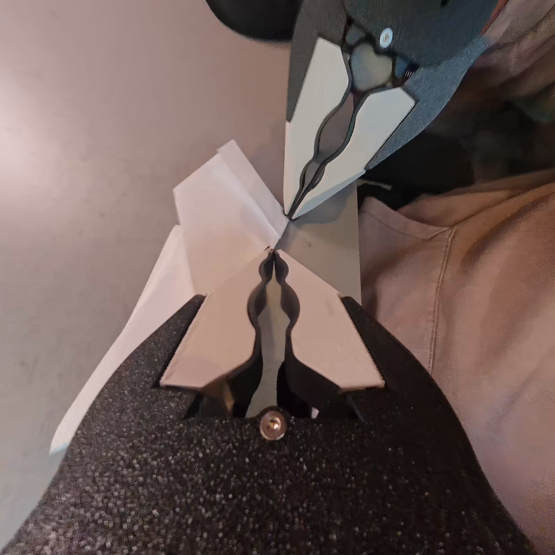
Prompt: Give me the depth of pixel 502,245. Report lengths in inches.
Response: approx. 7.3 in

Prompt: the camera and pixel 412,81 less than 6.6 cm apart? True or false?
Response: false

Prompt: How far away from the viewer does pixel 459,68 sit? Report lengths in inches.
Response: approx. 4.6 in

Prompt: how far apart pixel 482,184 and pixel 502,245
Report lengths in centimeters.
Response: approx. 15.9 cm

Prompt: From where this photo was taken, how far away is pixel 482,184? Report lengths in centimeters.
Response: approx. 29.2 cm

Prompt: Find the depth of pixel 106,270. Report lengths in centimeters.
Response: approx. 15.7 cm

